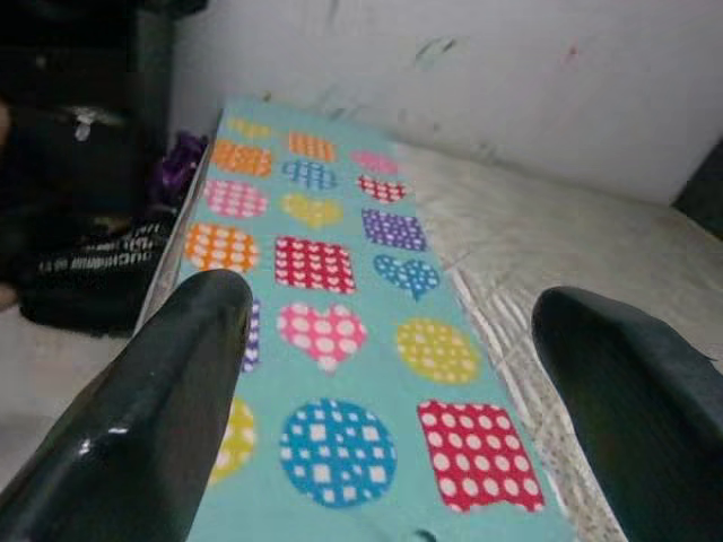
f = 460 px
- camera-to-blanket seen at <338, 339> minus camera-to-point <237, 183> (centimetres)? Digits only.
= -25.6
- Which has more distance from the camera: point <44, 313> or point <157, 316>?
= point <44, 313>
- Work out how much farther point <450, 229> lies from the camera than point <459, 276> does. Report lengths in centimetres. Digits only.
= 15.1
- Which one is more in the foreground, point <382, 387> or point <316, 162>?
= point <382, 387>
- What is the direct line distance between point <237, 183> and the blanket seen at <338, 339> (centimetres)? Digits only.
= 42.5
